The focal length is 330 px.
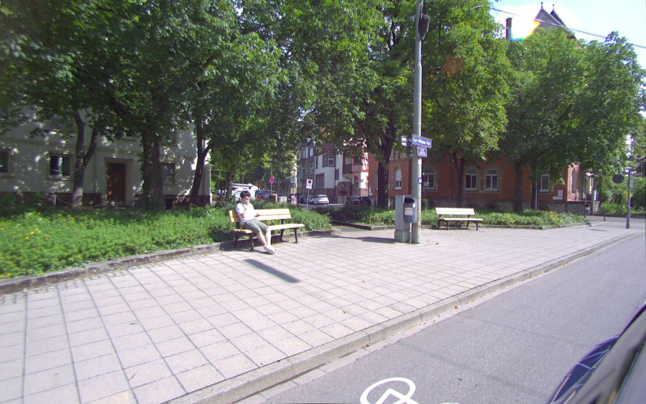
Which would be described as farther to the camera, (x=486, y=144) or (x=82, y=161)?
(x=82, y=161)

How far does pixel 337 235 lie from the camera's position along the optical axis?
32.7 ft

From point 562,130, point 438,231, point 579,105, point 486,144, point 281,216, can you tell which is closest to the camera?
point 281,216

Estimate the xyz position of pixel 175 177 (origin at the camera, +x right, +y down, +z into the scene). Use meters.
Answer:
(-11.48, -1.59, 26.82)

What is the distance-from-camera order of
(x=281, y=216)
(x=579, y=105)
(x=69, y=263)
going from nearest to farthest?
(x=69, y=263), (x=281, y=216), (x=579, y=105)

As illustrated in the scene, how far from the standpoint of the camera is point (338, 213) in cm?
1617

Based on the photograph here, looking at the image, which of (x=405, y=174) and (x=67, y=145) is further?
(x=405, y=174)

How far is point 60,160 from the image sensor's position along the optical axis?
21.6 metres

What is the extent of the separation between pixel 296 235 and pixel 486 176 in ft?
101

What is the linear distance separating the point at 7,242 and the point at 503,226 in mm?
16288

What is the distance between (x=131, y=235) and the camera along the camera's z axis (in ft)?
20.0

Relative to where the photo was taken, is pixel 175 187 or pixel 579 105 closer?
pixel 579 105

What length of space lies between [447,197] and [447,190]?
2.20 feet

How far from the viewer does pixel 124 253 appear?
570 centimetres

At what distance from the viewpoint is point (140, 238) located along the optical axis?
19.9 feet

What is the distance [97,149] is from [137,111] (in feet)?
51.6

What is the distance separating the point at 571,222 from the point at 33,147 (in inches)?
1254

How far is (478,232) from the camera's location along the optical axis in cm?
1253

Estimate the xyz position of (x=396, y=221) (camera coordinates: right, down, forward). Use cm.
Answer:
(229, 65, 980)

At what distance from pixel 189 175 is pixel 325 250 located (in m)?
22.7

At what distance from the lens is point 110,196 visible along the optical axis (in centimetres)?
2435

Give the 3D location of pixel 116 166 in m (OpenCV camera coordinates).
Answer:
(-14.90, -2.24, 24.64)

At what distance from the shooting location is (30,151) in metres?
20.2
